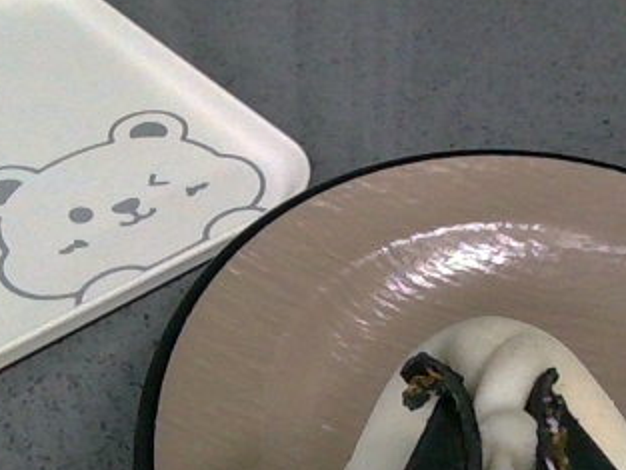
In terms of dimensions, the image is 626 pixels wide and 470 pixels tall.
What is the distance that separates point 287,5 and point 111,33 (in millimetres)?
106

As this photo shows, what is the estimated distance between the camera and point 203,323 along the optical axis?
232 millimetres

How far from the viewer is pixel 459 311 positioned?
0.265 metres

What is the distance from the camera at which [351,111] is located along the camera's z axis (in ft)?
1.321

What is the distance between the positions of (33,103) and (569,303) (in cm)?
27.7

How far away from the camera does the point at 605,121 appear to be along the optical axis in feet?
1.288

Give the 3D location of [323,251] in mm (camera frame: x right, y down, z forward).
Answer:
(4, 5, 264)

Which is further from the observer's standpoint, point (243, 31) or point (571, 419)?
point (243, 31)

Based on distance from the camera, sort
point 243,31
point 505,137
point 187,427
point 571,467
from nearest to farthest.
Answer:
point 571,467
point 187,427
point 505,137
point 243,31

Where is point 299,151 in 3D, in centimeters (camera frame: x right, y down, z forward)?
(-0.5, -3.7, 35.4)

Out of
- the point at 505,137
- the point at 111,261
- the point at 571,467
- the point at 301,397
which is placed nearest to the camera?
the point at 571,467

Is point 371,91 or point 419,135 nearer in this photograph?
point 419,135

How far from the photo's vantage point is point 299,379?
0.780 ft

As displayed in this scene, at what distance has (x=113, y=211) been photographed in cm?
34.3

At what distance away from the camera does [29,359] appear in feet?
0.930

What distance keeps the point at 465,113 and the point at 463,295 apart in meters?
0.156

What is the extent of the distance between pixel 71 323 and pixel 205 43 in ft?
0.717

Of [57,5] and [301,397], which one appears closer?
[301,397]

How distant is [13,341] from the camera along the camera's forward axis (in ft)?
0.909

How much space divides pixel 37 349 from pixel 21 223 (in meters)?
0.073

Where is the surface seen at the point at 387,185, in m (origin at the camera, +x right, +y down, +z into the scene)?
(0.026, -0.017, 0.280)

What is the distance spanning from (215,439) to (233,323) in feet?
0.126

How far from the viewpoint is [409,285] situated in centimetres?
26.9
